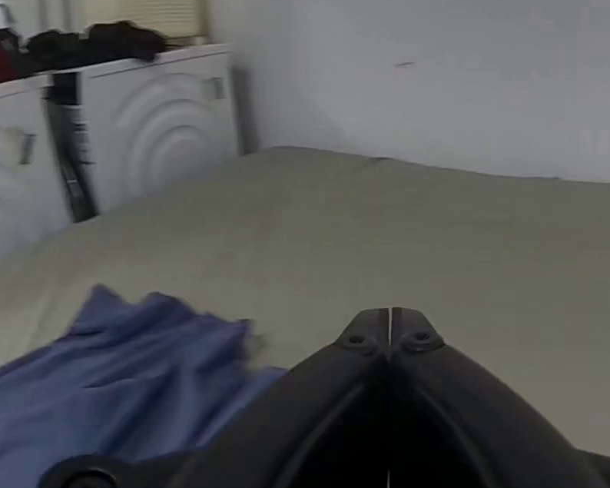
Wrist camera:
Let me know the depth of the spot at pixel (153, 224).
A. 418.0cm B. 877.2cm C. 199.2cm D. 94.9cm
D. 94.9cm
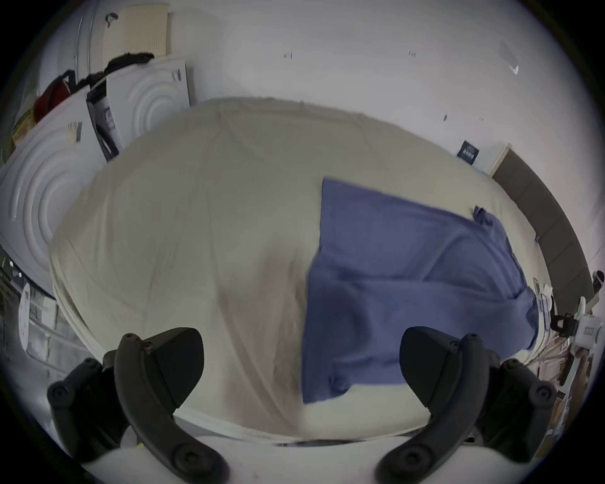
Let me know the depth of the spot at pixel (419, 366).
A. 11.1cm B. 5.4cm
B. 5.4cm
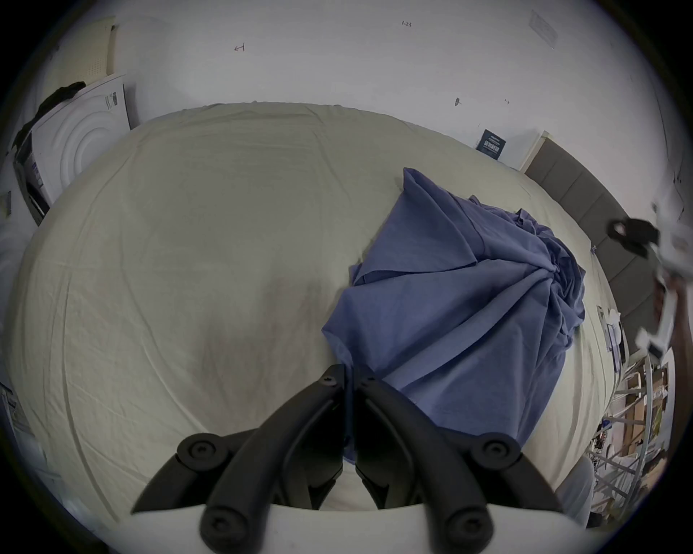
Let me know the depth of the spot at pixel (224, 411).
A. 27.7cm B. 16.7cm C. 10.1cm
C. 10.1cm
